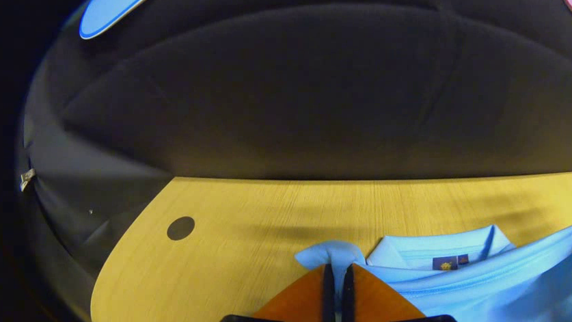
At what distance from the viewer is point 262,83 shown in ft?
0.64

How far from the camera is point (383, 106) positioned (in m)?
0.19

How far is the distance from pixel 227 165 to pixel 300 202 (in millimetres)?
129

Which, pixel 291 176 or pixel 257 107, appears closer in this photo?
pixel 257 107

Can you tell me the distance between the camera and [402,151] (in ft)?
0.77

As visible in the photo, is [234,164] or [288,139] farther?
[234,164]

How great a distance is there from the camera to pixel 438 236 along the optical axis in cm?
19.3

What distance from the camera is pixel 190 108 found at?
23.8 centimetres

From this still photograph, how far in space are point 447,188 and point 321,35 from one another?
0.29 metres

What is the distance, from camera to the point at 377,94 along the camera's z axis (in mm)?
180

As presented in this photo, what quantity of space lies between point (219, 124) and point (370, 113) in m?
0.17

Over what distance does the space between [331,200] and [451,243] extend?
17.6 centimetres

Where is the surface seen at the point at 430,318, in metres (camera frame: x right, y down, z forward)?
(0.050, 0.070, 0.048)

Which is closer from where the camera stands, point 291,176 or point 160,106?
point 160,106

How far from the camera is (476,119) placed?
166mm

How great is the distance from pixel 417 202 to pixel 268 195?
0.22 m

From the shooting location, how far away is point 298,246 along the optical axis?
24.4 centimetres

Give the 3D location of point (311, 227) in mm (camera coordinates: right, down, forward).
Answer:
(29, 97, 266)

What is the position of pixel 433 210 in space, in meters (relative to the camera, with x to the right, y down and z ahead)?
(0.192, 0.075, 0.234)

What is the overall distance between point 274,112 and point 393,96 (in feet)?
0.40

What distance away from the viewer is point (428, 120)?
18.6 cm
